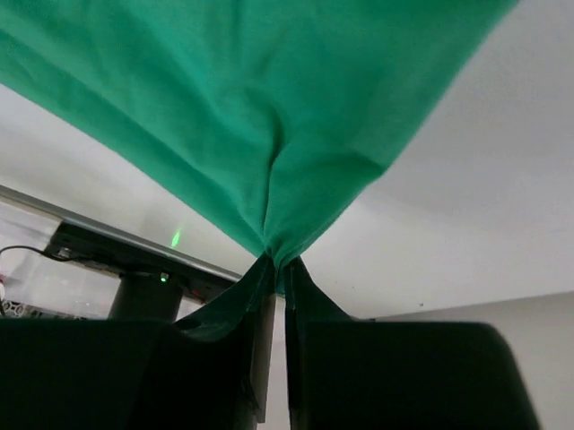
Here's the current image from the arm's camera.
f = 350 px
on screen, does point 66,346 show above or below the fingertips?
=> below
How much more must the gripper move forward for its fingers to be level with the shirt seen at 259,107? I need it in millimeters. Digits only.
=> 48
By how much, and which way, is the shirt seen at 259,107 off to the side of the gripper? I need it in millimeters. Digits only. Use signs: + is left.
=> 9
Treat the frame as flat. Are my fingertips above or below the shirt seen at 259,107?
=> below
